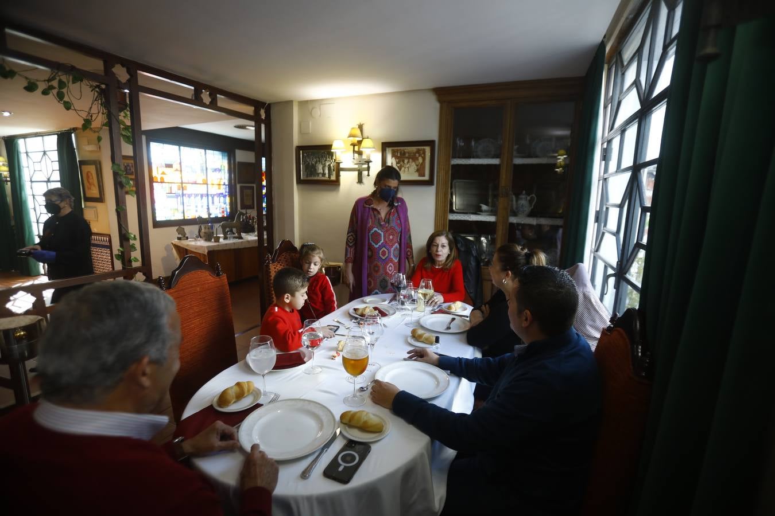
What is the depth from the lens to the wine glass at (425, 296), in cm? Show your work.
Edges: (430, 279), (420, 306)
Real size across the line of sight ≈ 17.6 cm
Size in the image = √((430 − 420)² + (306 − 279)²) = 29 px
Focal length ≈ 350 px
Depth = focal length × real size ÷ size in the image = 350 × 17.6 ÷ 29 = 212.4 cm
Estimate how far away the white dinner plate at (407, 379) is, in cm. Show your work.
Edges: (382, 366), (444, 392)
Real size across the line of sight ≈ 25.4 cm
Size in the image = √((444 − 382)² + (392 − 366)²) = 67 px
Depth = focal length × real size ÷ size in the image = 350 × 25.4 ÷ 67 = 132.7 cm
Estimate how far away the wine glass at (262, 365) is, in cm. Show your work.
Edges: (261, 335), (262, 403)
Real size across the line of sight ≈ 23.5 cm
Size in the image = √((262 − 261)² + (403 − 335)²) = 68 px
Depth = focal length × real size ÷ size in the image = 350 × 23.5 ÷ 68 = 121.0 cm
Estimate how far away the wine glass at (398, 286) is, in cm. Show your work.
Edges: (393, 274), (401, 303)
Real size across the line of sight ≈ 18.0 cm
Size in the image = √((401 − 393)² + (303 − 274)²) = 30 px
Depth = focal length × real size ÷ size in the image = 350 × 18.0 ÷ 30 = 210.0 cm
